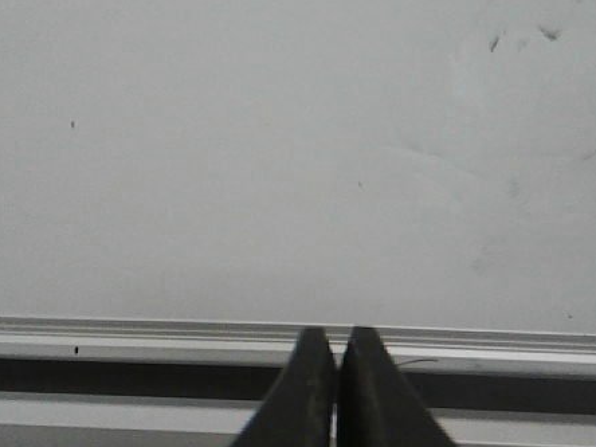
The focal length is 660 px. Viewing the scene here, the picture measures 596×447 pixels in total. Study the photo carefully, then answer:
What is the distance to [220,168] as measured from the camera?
9.66 inches

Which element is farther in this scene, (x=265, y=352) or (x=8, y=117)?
(x=265, y=352)

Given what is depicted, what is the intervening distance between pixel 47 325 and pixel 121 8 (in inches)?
5.44

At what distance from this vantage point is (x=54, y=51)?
233 mm

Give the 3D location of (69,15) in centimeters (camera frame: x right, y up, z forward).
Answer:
(-7.7, 7.1, 22.7)

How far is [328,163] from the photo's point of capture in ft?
0.79

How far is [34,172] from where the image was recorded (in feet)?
0.83

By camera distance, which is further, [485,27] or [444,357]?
[444,357]

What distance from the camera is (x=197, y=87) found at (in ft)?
0.76

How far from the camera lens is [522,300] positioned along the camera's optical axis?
25.8cm

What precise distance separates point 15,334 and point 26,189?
0.07 meters

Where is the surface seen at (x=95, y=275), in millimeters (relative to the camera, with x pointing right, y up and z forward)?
(-80, -21, 273)

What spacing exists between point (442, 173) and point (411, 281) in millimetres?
47

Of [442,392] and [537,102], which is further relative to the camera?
[442,392]

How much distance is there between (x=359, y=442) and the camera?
82mm

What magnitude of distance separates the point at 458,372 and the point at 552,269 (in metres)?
0.06

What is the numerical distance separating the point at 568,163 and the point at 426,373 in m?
0.11

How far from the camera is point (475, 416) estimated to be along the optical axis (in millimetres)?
297

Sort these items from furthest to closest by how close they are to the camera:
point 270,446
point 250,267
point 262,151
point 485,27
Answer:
point 250,267
point 262,151
point 485,27
point 270,446

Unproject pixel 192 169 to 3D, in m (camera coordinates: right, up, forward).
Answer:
(-0.039, 0.020, 0.247)

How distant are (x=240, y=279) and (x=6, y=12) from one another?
12.7cm

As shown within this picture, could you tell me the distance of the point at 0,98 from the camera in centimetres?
24.2

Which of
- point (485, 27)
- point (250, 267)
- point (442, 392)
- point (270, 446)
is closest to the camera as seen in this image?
point (270, 446)
